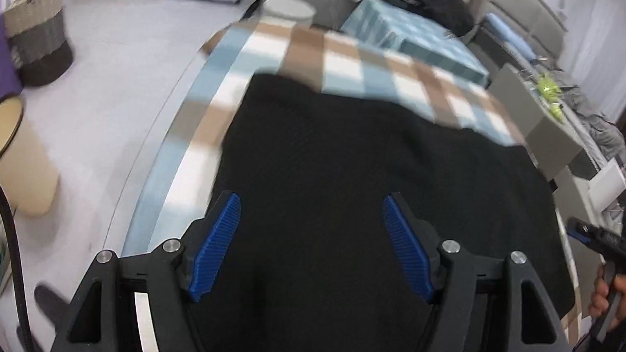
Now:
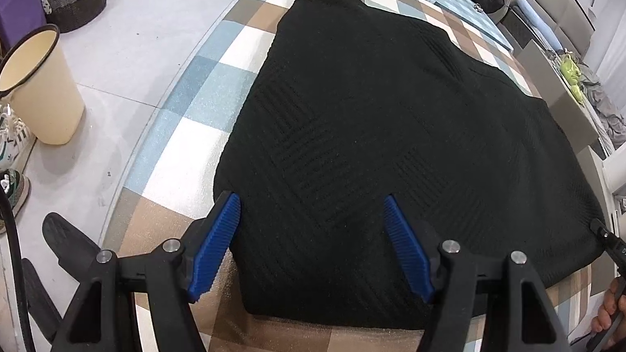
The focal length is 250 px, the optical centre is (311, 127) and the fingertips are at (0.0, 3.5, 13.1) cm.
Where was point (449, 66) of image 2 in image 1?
[418, 151]
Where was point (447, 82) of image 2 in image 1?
[414, 178]
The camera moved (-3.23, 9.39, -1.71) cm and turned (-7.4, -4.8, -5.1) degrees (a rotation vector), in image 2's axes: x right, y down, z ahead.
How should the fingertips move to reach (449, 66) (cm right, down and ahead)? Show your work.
In image 1: (418, 151)
Lens distortion: too large to triangulate
Depth by eye ~ 27.9 cm
Right of the camera ~ 17.8 cm
Down from the camera ~ -7.8 cm
From the fingertips = (right, down, depth) - fingertips = (17.8, -7.8, 27.9) - (0.0, 3.5, 13.1) = (17.8, -11.3, 14.8) cm
Between the fingers? no
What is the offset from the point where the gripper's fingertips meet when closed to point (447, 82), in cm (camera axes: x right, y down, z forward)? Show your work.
In image 1: (414, 178)
Lens distortion: too large to triangulate
Depth by eye ~ 25.6 cm
Right of the camera ~ 15.8 cm
Down from the camera ~ -5.1 cm
From the fingertips = (right, down, depth) - fingertips = (15.8, -5.1, 25.6) - (0.0, 3.5, 13.1) = (15.8, -8.6, 12.5) cm
Between the fingers? no
